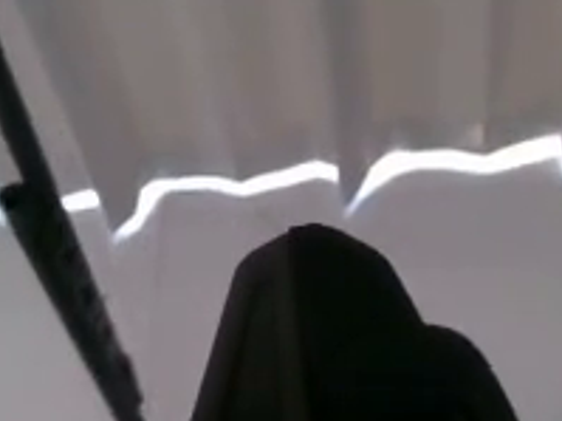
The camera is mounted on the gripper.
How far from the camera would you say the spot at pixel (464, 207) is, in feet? The spot at pixel (464, 207) sits about 5.0 ft away.
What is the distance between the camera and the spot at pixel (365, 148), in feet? 5.0 ft from the camera.
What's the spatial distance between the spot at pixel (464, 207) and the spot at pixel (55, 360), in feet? I get 2.3 ft.
